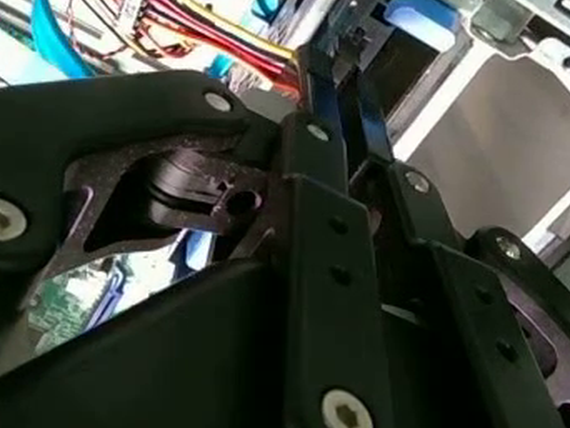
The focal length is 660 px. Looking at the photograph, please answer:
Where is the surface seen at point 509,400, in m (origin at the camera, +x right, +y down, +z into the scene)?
(0.026, 0.022, 0.080)

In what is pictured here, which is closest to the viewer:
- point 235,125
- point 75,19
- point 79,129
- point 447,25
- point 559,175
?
point 79,129

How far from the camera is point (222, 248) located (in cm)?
12.1

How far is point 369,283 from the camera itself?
8.8 cm

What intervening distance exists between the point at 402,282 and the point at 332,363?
39 mm

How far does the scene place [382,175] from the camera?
0.418 feet

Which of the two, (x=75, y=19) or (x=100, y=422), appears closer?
(x=100, y=422)

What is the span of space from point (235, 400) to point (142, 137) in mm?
42

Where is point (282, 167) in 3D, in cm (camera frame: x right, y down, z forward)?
(0.0, -0.8, 10.7)

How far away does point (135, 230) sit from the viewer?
0.371ft

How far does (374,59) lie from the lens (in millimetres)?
161

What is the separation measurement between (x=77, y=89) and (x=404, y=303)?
60mm

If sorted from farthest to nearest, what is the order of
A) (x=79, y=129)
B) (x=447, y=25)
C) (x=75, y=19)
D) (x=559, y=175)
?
1. (x=75, y=19)
2. (x=559, y=175)
3. (x=447, y=25)
4. (x=79, y=129)

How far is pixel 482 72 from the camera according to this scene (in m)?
0.28

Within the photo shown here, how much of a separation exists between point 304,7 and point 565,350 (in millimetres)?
108

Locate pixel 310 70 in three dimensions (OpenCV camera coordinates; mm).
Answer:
(6, -32, 146)

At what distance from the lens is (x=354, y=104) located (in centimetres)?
14.5

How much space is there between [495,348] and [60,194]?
5.9 cm

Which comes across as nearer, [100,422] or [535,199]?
[100,422]

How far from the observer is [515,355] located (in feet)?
0.29

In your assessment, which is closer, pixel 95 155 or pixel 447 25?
pixel 95 155

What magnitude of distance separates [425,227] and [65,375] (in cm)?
7.0

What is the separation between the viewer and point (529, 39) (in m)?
0.16
